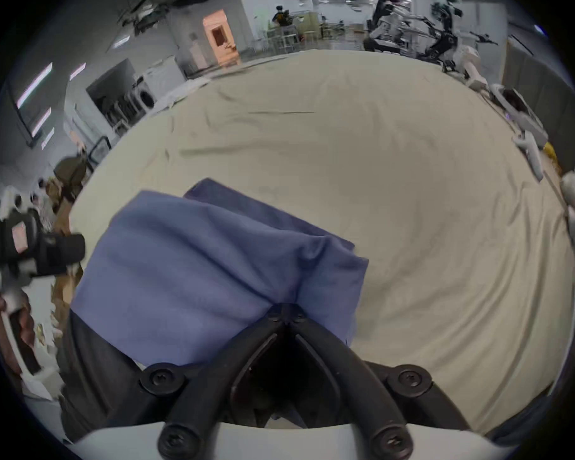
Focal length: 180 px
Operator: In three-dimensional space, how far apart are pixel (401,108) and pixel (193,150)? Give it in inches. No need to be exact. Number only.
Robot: 11
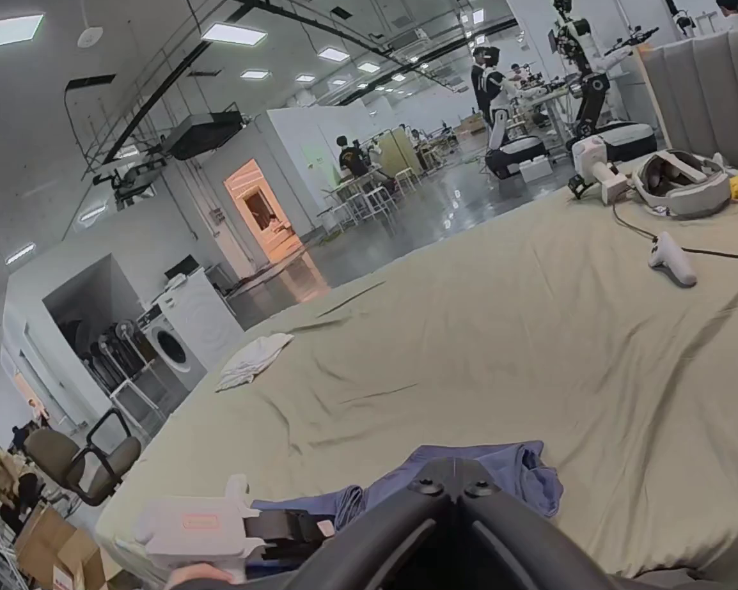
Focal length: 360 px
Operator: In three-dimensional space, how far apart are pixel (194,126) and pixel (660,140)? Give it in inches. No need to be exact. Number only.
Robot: 286
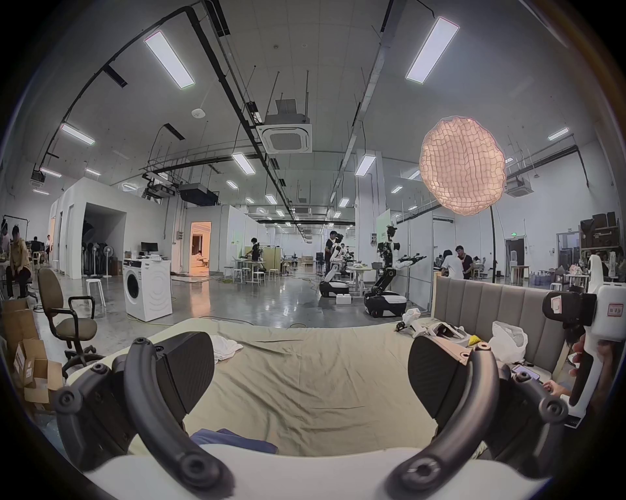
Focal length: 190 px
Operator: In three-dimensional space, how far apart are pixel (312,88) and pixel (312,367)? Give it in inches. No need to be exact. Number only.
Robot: 216
